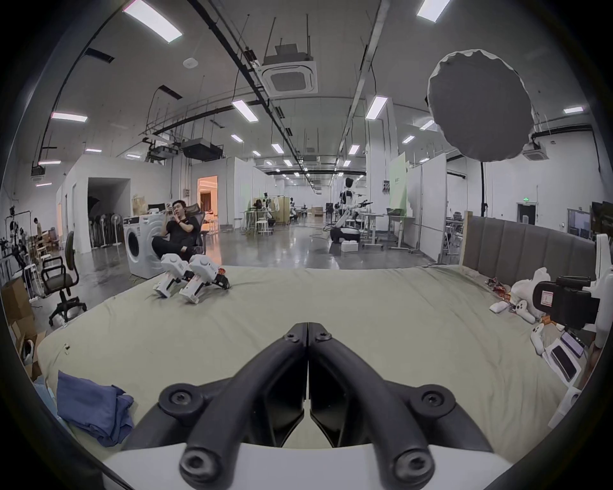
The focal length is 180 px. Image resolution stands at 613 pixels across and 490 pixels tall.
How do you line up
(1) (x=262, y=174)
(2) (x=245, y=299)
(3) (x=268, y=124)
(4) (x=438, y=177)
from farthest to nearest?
1. (1) (x=262, y=174)
2. (3) (x=268, y=124)
3. (4) (x=438, y=177)
4. (2) (x=245, y=299)

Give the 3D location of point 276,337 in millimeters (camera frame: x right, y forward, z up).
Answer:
(-86, 457, -254)

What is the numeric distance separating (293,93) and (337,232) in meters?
3.205

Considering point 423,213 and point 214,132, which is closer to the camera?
point 423,213

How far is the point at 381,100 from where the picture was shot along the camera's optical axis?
297.4 cm

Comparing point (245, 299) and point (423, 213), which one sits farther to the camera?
point (423, 213)

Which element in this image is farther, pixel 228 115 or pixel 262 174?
pixel 262 174

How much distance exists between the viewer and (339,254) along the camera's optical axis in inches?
132.12

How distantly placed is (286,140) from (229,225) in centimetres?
396.7

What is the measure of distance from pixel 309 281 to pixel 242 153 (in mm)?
7593

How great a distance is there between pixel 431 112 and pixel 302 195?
6478 millimetres

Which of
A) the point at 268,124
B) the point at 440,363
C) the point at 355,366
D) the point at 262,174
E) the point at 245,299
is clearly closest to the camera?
the point at 355,366

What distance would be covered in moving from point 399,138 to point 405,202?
13.225 ft

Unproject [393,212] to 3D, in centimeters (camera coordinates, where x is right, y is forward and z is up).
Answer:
(184.7, 353.0, 69.4)

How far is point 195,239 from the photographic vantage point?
184.4 centimetres

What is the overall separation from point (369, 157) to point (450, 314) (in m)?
6.068

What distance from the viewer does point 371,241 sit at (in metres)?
4.189

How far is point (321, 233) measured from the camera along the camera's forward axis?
545.6cm

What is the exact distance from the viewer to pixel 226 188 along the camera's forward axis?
6286 millimetres

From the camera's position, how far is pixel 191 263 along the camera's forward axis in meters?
0.648

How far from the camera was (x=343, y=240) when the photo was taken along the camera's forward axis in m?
4.013

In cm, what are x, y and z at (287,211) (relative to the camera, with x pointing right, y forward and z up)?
(-74.6, 685.9, 131.8)

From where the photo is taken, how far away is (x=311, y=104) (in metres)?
5.128
